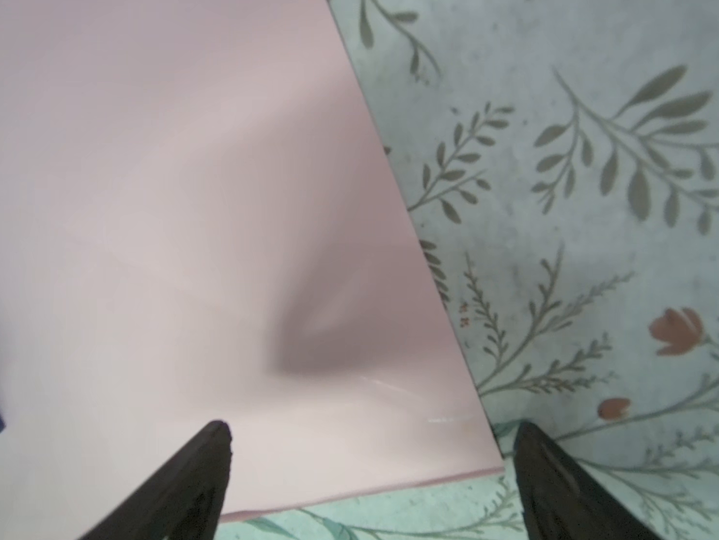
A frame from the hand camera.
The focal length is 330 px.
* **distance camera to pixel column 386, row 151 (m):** 0.090
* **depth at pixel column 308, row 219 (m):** 0.101
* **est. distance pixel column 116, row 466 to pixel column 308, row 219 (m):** 0.146
